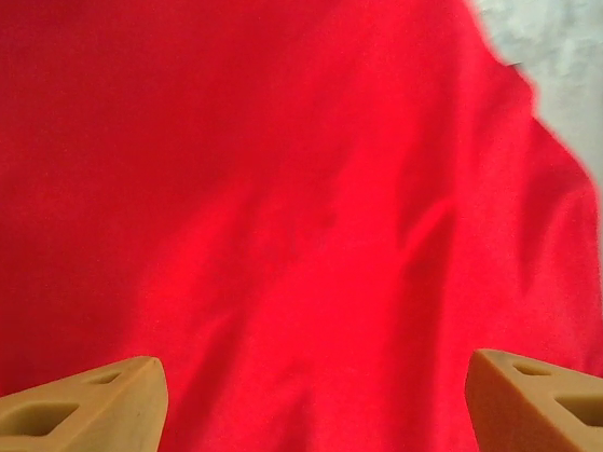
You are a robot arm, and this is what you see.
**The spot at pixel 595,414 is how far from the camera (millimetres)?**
approximately 71 mm

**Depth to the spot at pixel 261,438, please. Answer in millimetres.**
approximately 139 mm

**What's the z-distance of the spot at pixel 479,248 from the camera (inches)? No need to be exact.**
approximately 8 in

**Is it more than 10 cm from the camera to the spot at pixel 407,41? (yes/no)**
yes

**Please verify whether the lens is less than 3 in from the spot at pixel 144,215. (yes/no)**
no

